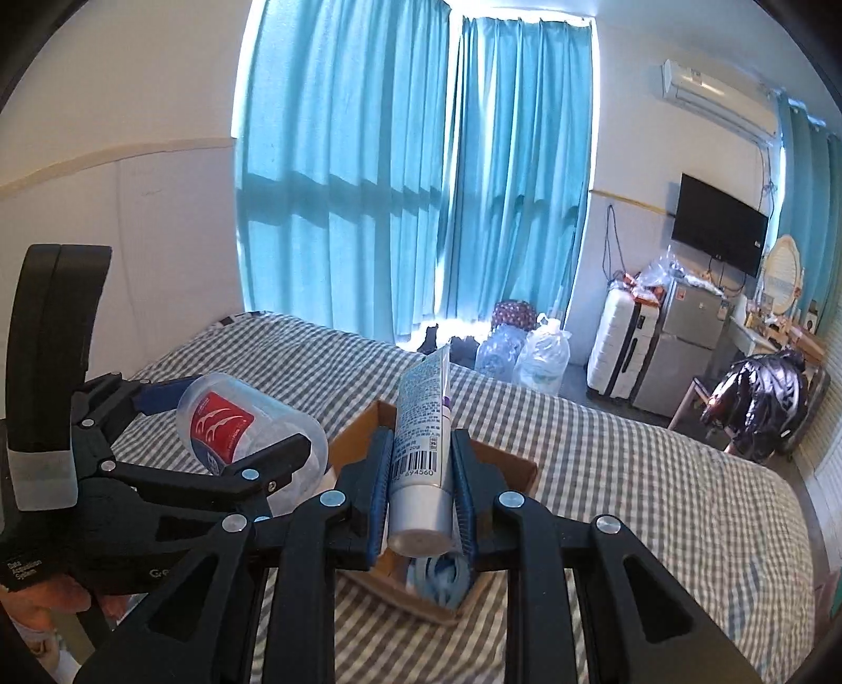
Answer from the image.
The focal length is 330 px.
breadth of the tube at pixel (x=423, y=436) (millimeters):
20
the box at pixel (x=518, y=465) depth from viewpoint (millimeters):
333
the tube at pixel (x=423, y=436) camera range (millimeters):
112
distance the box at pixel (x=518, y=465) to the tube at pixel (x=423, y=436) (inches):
10.4
